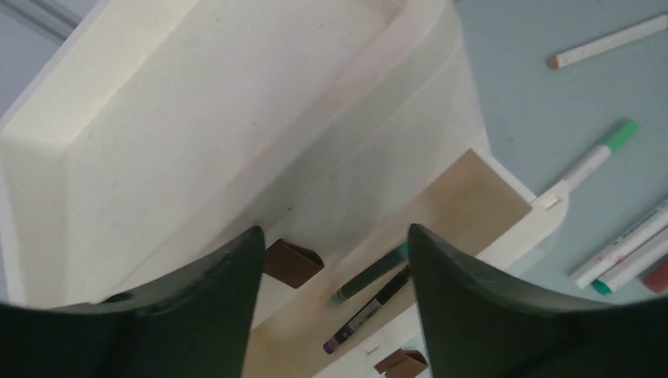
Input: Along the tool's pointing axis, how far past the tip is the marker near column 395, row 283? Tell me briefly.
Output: I'd say 2.2 centimeters.
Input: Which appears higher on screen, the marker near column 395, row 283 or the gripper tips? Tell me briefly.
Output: The gripper tips are higher in the picture.
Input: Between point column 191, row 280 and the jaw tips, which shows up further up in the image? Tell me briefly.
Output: In the image, the jaw tips appear further up.
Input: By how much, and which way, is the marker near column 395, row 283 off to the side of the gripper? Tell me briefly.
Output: Something like 4.5 centimeters to the right.
